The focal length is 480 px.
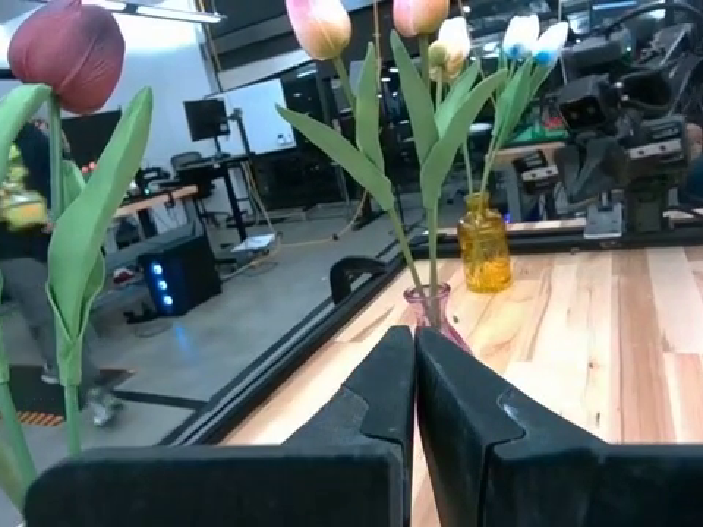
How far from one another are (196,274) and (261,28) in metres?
3.19

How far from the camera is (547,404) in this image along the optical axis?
0.39 meters

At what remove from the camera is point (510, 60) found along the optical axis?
22.57 inches

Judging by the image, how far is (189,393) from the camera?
2.42m

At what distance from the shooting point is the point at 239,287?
13.125 feet

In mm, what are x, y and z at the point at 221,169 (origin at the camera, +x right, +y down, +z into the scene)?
(-1237, -902, 4586)

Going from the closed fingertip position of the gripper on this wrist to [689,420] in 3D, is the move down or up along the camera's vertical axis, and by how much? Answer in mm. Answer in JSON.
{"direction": "down", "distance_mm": 94}

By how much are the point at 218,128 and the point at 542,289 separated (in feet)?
13.69

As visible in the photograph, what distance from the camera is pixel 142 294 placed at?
3.78 m

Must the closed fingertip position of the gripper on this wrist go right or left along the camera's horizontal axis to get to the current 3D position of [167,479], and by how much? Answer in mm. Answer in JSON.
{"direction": "left", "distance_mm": 28}

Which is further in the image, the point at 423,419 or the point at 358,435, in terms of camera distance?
the point at 423,419

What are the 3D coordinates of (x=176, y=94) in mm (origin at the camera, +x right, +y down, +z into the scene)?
(-1888, -1826, 5187)

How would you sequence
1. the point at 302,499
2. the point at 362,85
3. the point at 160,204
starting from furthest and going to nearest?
the point at 160,204 → the point at 362,85 → the point at 302,499

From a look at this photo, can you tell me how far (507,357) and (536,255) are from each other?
30.9 centimetres

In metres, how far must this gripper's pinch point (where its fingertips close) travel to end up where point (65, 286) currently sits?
0.15

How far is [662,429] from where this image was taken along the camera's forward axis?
0.33 m

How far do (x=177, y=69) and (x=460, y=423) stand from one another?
19.178ft

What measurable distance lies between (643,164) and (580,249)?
220 mm

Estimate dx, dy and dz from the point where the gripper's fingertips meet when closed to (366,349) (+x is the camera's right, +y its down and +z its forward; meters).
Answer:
(0.004, 0.080, 0.443)

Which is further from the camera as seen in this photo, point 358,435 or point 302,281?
point 302,281

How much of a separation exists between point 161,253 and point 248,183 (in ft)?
6.94

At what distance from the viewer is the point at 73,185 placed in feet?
0.72

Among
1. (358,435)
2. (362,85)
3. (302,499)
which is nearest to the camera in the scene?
(302,499)

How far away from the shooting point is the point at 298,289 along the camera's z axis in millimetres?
3647

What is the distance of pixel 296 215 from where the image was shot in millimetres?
6177

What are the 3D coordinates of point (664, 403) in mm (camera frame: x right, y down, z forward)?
(241, 108, 354)

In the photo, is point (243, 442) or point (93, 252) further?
point (243, 442)
